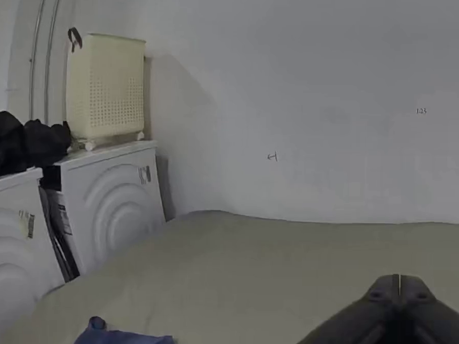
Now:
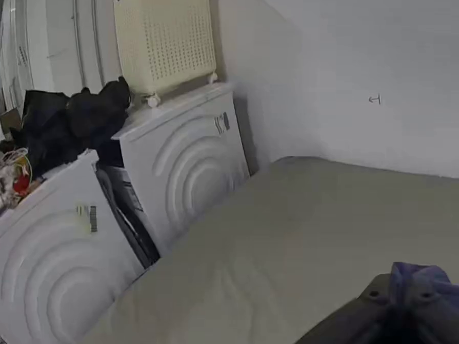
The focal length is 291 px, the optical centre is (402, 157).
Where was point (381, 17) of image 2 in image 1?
[276, 86]
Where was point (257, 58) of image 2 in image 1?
[178, 121]
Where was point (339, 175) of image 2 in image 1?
[242, 223]
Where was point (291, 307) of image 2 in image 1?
[183, 308]
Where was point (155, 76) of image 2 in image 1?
[93, 124]
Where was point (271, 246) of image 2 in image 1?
[174, 269]
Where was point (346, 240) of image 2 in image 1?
[238, 264]
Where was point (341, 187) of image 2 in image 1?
[241, 231]
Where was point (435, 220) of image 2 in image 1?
[318, 250]
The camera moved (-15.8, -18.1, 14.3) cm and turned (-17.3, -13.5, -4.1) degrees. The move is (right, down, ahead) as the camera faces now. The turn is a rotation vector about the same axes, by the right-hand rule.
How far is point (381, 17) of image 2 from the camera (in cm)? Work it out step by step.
Match in image 1: (276, 86)
Lens distortion: too large to triangulate
Depth ≈ 93.1 cm
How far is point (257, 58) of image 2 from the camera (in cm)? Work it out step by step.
Match in image 1: (178, 121)
Lens distortion: too large to triangulate
Depth ≈ 108.7 cm
